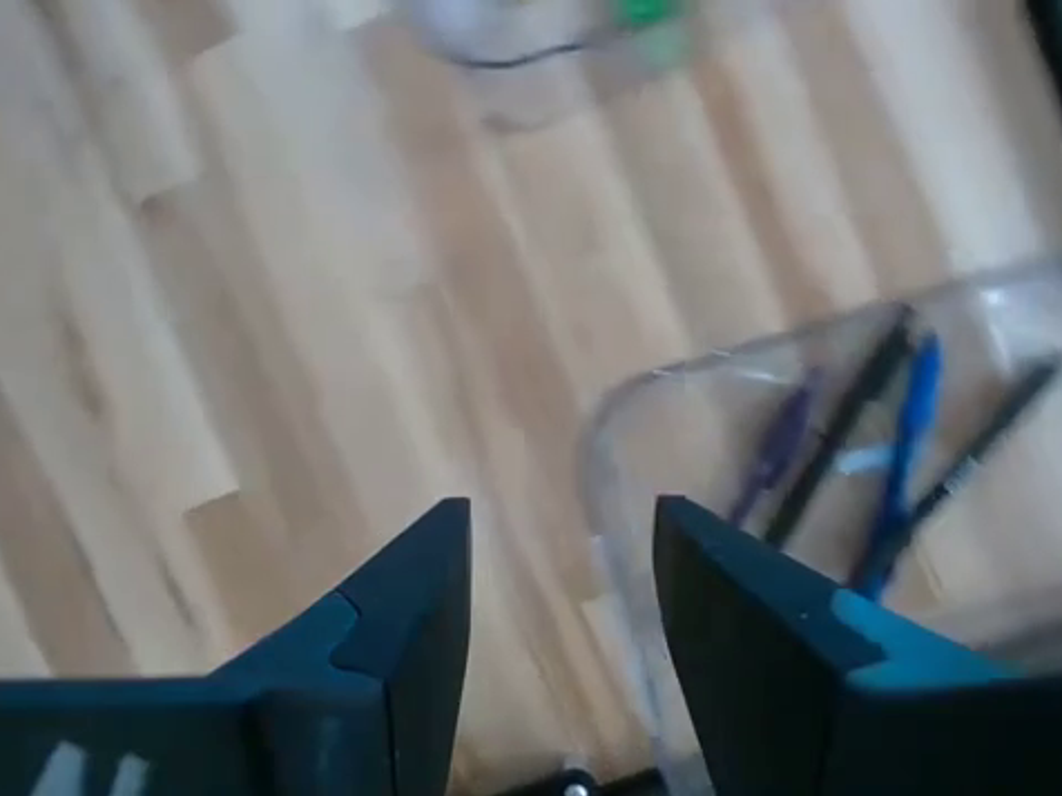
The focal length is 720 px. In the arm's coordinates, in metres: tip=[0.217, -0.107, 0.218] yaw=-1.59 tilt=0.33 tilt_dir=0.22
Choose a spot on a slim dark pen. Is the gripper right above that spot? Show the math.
Slim dark pen: pixel (886, 357)
Spot straight below the gripper: (565, 421)
Error right in the picture ≈ 0.144 m
Error up in the picture ≈ 0.031 m
Picture right, in the arm's axes = (cos(yaw), sin(yaw)) = (cos(-1.59), sin(-1.59)) = (-0.019, -1.000)
Picture up, in the arm's axes = (-sin(yaw), cos(yaw)) = (1.000, -0.019)
Move = error right * picture right + error up * picture up = 0.144 * (-0.019, -1.000) + 0.031 * (1.000, -0.019) = (0.028, -0.145) m
Goal = tip + move = (0.217, -0.107) + (0.028, -0.145) = (0.245, -0.252) m
Length of the move = sqrt(0.028^2 + (-0.145)^2) = 0.148 m
Lined up (within 0.02 m)? 0.148 >= 0.02, so no
